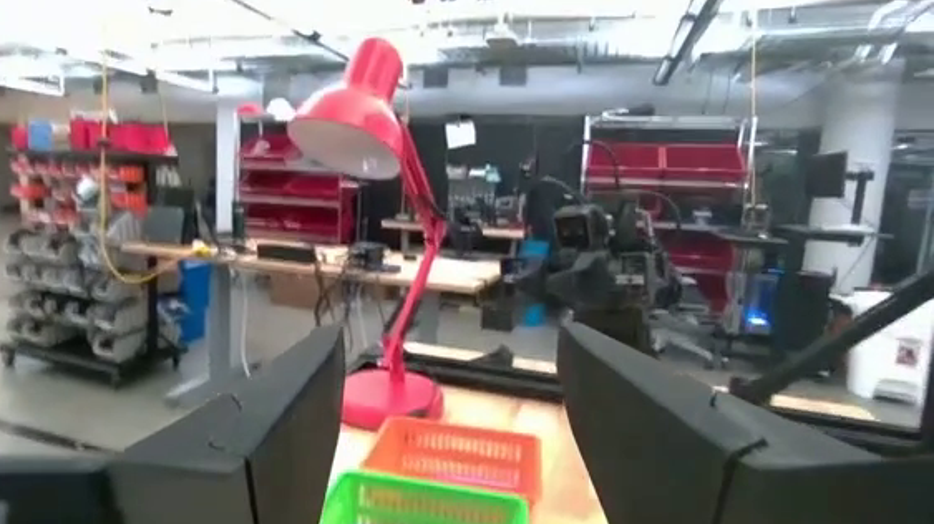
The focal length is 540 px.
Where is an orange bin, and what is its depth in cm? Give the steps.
Pixel: (463, 455)
Opposite edges: (379, 437), (540, 472)
Span in the image = √((540 - 379)² + (472 - 437)²) = 165 px
Physical span ≈ 15.2 cm
Depth = focal length · physical span / span in the image = 540 · 15.2 / 165 = 49.7 cm
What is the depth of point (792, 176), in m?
3.537
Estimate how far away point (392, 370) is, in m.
0.717
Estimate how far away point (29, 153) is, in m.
2.891
